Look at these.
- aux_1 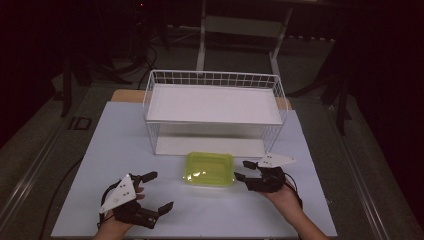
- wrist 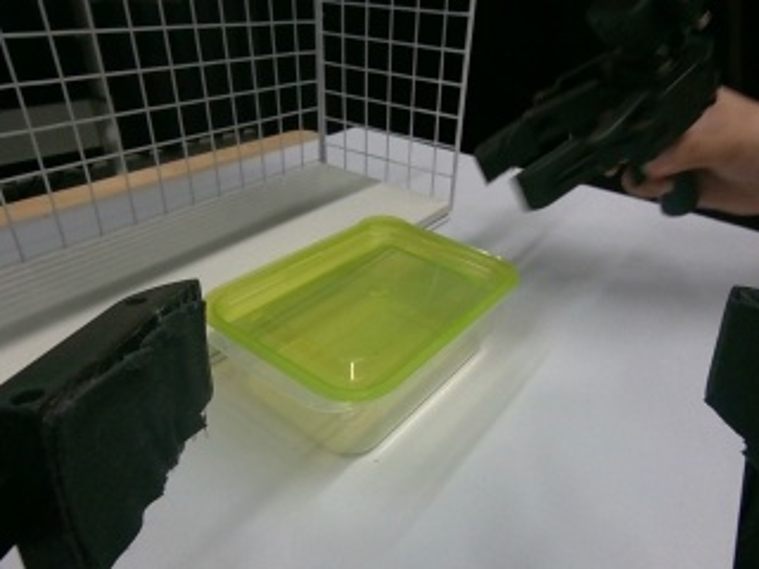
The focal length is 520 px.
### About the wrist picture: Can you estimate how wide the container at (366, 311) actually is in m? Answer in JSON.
{"answer_m": 0.141}

